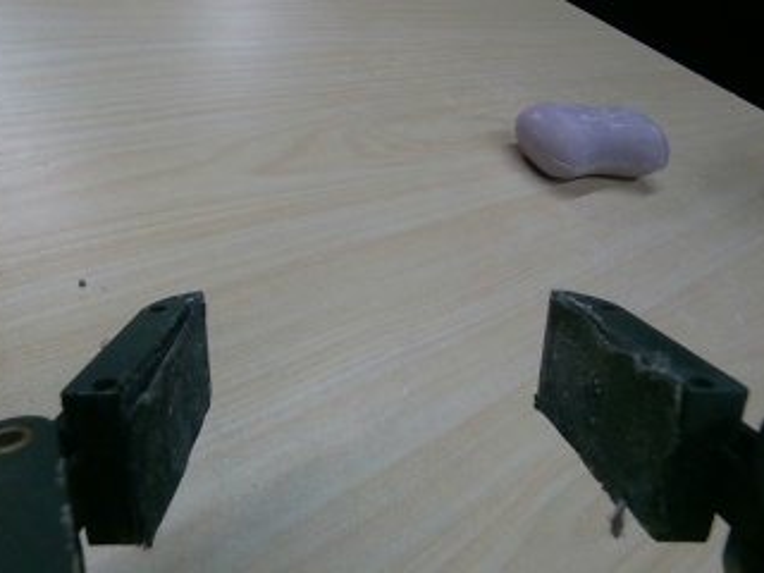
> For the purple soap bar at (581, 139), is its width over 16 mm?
Yes
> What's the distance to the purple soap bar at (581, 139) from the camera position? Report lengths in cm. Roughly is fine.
28 cm
